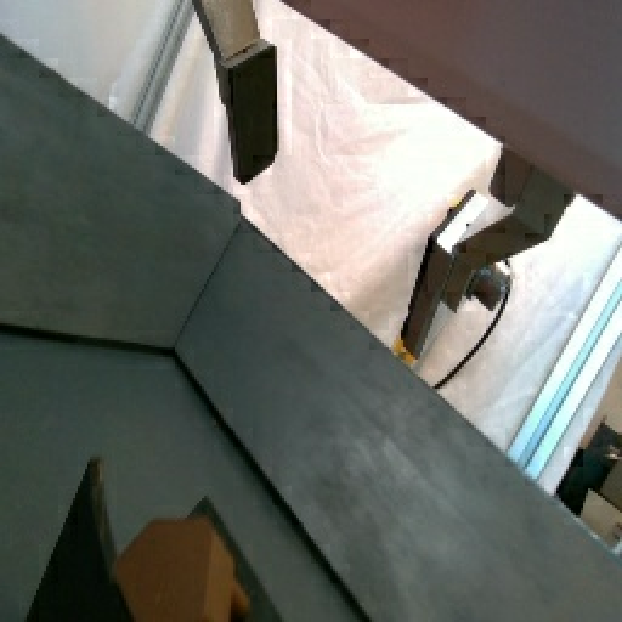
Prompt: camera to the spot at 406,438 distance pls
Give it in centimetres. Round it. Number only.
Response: 42

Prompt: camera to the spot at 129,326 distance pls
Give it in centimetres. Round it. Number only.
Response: 43

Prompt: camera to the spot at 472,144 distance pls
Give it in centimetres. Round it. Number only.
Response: 59

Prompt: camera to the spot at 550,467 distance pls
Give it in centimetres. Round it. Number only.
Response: 45

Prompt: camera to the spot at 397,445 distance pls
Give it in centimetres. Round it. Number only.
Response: 41

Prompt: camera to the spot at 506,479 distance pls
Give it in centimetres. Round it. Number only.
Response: 39

